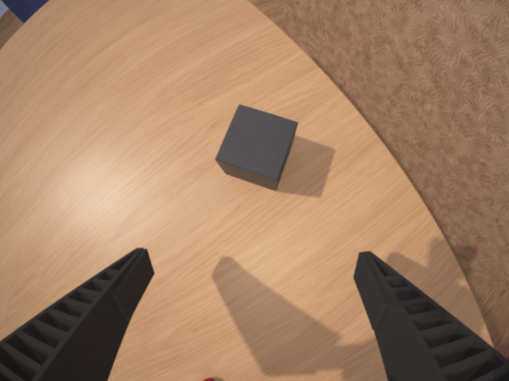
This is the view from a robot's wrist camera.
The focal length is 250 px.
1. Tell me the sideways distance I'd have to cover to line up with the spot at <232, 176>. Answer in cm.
left: 1.5 centimeters
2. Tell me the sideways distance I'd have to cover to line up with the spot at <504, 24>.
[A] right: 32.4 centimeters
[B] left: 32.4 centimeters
[A] right: 32.4 centimeters
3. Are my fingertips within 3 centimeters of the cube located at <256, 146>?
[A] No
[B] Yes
[A] No
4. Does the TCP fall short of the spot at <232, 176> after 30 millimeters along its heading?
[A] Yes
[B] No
[A] Yes
